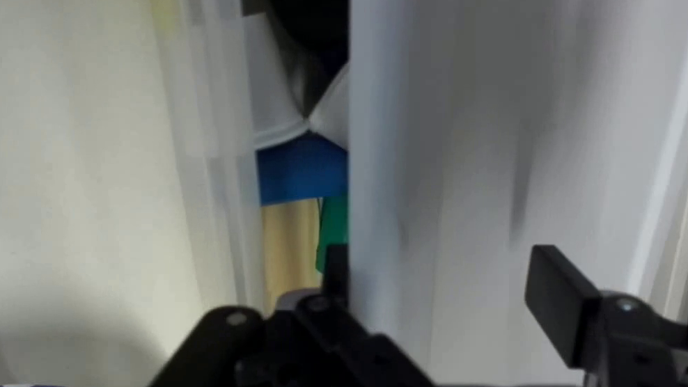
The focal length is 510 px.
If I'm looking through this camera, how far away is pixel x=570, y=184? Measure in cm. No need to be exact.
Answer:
Pixel x=570, y=184 is at a depth of 19 centimetres.
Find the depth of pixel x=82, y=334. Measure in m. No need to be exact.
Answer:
Looking through the camera, pixel x=82, y=334 is about 0.22 metres away.
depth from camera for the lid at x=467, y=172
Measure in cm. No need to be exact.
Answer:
In this image, the depth of the lid at x=467, y=172 is roughly 16 centimetres.
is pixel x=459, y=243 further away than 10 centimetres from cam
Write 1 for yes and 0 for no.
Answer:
1
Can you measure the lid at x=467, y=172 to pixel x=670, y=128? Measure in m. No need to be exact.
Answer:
Straight-line distance, the lid at x=467, y=172 to pixel x=670, y=128: 0.11 metres.
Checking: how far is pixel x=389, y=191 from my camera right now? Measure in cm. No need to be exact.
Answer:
Measured from the camera, pixel x=389, y=191 is 13 centimetres away.
